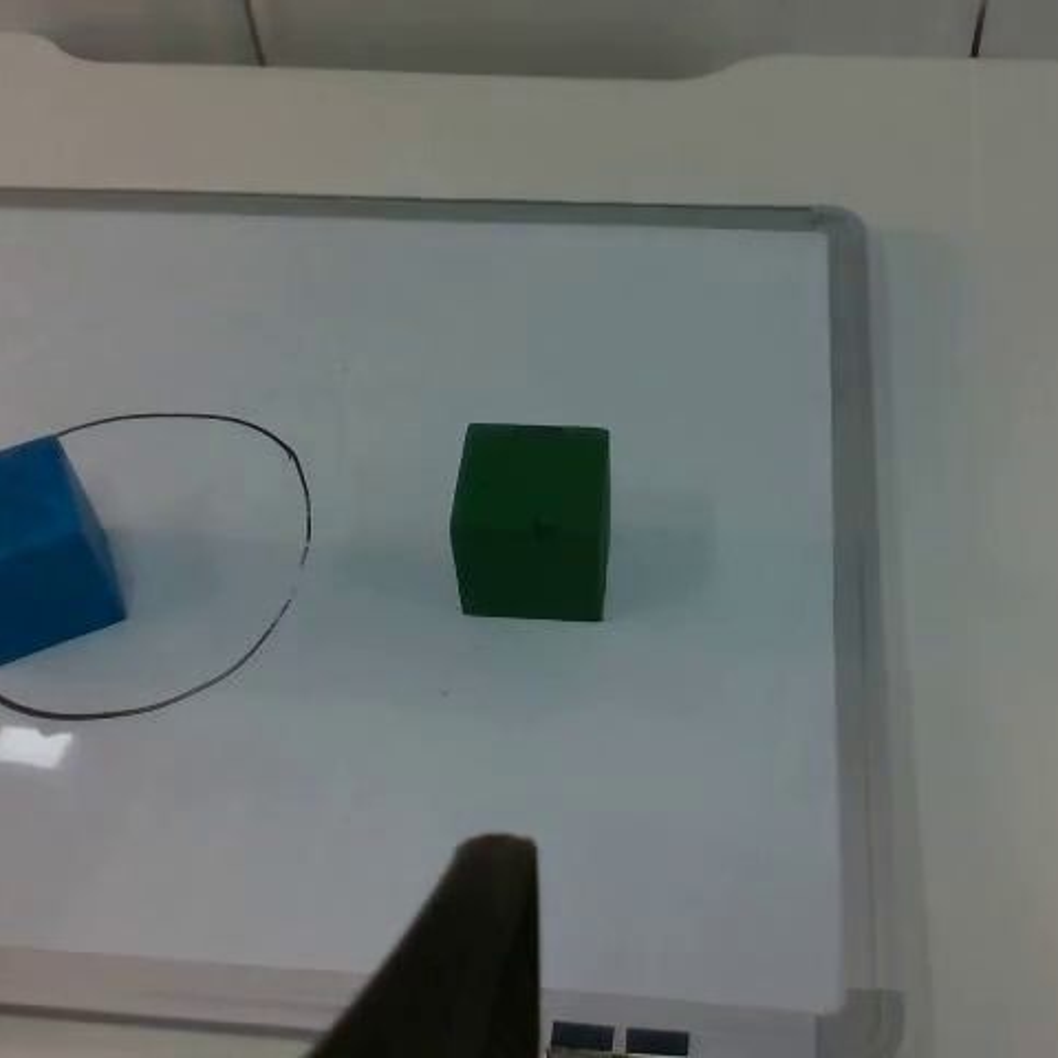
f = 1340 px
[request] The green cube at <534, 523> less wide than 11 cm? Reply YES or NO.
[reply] YES
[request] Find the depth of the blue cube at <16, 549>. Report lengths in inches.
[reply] 16.9 in
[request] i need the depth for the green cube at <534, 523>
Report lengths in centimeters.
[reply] 42.5 cm
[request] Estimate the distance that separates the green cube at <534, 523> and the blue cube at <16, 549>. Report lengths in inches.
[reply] 6.5 in
